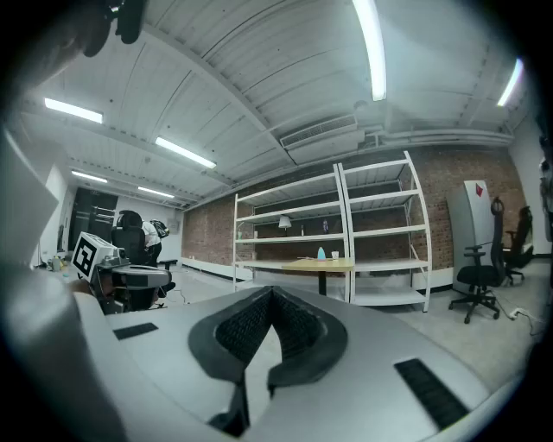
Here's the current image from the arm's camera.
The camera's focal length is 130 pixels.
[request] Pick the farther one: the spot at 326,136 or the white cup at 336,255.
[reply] The spot at 326,136, it's more distant.
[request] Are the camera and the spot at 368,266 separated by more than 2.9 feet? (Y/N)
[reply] Y
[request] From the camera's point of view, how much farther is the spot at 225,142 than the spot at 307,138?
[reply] By about 1.2 feet.
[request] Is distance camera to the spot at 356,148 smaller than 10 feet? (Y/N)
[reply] Y
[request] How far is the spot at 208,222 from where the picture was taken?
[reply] Maybe 13.8 feet.
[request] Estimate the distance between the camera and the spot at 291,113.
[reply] About 5.6 feet from the camera.
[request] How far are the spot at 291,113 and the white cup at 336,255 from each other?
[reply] Estimated: 7.0 feet.
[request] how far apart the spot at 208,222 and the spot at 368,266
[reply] 14.6 feet
